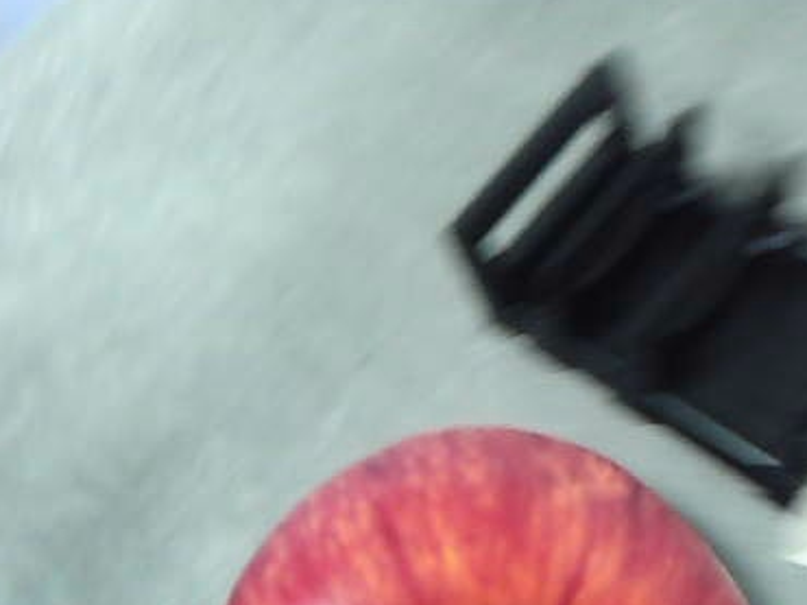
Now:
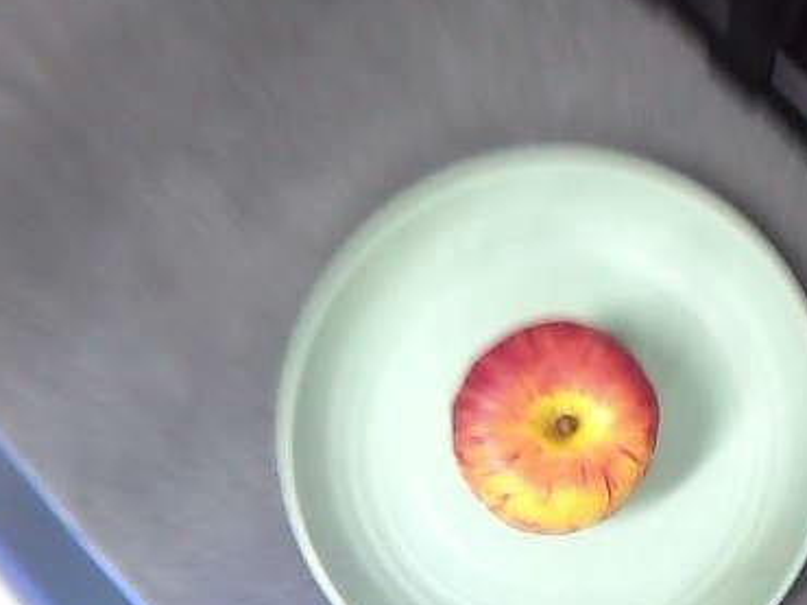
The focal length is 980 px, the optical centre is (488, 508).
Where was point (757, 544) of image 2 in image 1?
out of view
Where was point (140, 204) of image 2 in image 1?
[183, 555]
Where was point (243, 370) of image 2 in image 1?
out of view
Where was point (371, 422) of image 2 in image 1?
out of view
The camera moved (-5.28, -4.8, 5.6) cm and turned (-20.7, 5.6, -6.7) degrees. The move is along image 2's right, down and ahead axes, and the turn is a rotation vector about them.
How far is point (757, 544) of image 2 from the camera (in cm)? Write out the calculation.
In image 1: out of view, so can't triangulate
Depth by eye ≈ 35.3 cm
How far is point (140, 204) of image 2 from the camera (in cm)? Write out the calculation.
In image 1: (183, 555)
Lens distortion: small
Without the rotation = (183, 555) rotated by (20.7, -5.6, 6.7) degrees = (70, 139)
Disparity in x = 70 − 140 = -70 px
Pixels from centre = 70 − 488 = -418 px
Depth = (focal length × move right − pixels from centre × move ahead) ÷ disparity = (980 × (-5.28) − (-418) × 5.6) ÷ (-70) = (-5174.4 − (-2340.8)) ÷ (-70) = -2833.6 ÷ (-70) = 40.5 cm
